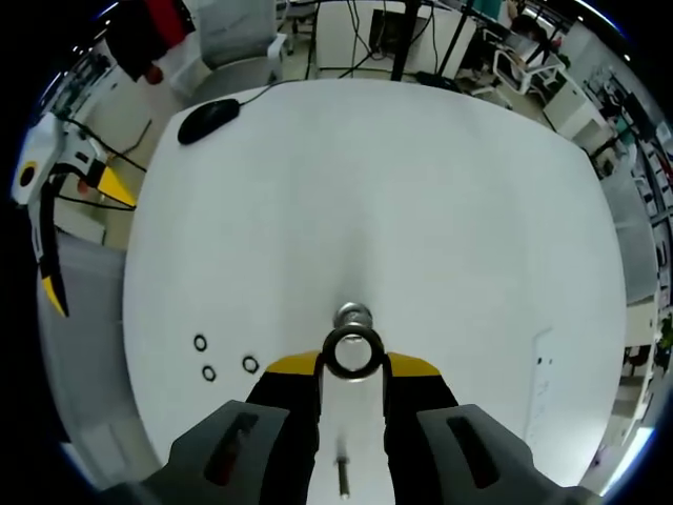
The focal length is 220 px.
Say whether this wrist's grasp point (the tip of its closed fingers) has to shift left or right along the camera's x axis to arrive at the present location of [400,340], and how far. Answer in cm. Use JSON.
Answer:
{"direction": "right", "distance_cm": 5.0}

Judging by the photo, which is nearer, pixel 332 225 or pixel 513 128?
pixel 332 225

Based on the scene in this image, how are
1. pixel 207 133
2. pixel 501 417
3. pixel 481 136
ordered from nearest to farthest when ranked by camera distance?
pixel 501 417 → pixel 207 133 → pixel 481 136

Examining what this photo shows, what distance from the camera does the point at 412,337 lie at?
0.670ft

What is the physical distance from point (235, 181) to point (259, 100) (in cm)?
16.7

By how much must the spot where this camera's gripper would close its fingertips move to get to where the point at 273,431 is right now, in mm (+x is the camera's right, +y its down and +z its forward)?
(-23, -15, -81)

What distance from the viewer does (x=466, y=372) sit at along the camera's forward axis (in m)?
0.195

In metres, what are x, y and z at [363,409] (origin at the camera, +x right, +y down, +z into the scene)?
(0.019, 0.151, 0.184)

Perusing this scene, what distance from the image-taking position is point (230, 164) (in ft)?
0.802

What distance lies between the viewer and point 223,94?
0.734m

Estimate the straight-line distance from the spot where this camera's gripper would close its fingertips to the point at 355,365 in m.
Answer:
0.082

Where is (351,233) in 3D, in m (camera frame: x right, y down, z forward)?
(0.007, -0.025, 0.228)

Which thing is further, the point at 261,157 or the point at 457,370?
the point at 261,157

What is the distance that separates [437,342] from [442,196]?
0.549ft

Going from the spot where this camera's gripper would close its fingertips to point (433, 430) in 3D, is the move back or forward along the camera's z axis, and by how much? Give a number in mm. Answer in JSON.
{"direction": "back", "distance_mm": 81}

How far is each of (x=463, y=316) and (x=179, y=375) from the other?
329 millimetres

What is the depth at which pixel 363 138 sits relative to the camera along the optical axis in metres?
0.260

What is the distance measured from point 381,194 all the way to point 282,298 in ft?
0.502

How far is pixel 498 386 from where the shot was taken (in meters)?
0.190

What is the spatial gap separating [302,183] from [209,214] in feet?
0.385

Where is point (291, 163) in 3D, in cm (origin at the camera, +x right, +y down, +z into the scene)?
(-6.3, -11.3, 24.6)

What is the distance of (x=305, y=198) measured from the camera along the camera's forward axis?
23.5cm

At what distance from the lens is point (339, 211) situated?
0.763ft

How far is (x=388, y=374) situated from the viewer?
8.5 cm

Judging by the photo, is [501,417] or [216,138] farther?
[216,138]

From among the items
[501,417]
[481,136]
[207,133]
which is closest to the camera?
[501,417]

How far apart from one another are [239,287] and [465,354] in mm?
249
